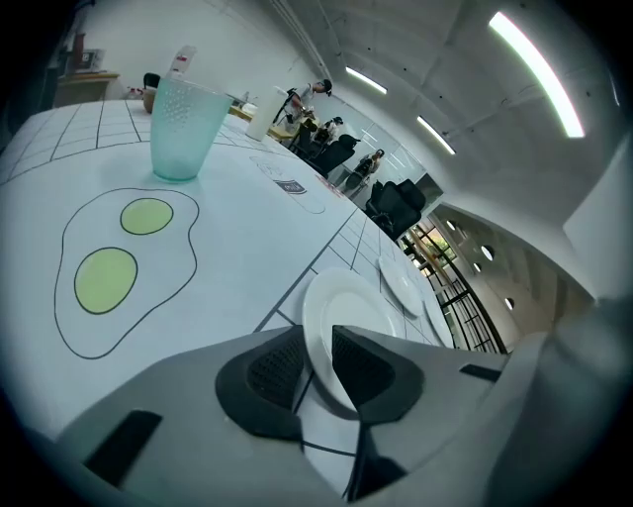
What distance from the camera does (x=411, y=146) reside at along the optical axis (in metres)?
3.44

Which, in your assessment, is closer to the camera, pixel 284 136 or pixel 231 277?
pixel 231 277

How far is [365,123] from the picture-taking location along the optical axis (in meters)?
3.58

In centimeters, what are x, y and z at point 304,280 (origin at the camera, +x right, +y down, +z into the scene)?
(-1.4, 2.9, 15.0)

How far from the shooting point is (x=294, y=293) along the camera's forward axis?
13.2cm

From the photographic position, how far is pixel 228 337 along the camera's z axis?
0.256 feet

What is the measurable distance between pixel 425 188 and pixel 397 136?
1.88m

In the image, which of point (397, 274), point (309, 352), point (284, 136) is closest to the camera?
point (309, 352)

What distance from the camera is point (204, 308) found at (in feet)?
0.26

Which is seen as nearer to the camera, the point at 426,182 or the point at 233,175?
the point at 233,175

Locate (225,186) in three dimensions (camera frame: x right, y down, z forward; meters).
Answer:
(-0.119, -0.085, 0.166)

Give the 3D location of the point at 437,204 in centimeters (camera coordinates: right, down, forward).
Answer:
(392.6, -157.6, 399.9)

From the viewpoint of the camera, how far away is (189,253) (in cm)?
9.3

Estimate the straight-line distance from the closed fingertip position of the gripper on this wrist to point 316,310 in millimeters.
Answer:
20

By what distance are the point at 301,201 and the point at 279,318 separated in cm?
22.3

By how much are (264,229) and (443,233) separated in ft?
19.89

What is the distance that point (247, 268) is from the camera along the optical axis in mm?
118

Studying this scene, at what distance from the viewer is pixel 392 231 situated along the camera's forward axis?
1.38 metres

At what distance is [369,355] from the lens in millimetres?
66

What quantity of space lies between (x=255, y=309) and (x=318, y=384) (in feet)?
0.24

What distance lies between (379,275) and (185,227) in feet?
0.96

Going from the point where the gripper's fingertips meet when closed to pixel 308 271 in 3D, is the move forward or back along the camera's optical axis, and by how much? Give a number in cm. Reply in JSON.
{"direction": "forward", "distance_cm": 5.1}

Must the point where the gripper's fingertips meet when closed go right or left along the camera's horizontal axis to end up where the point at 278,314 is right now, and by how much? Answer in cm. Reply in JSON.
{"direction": "left", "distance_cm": 3.8}

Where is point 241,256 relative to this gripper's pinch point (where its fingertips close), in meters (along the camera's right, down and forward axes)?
(-0.074, -0.050, 0.012)

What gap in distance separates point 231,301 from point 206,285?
0.02m

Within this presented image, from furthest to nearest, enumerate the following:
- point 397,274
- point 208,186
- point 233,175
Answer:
1. point 397,274
2. point 233,175
3. point 208,186

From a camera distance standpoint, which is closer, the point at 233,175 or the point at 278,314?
the point at 278,314
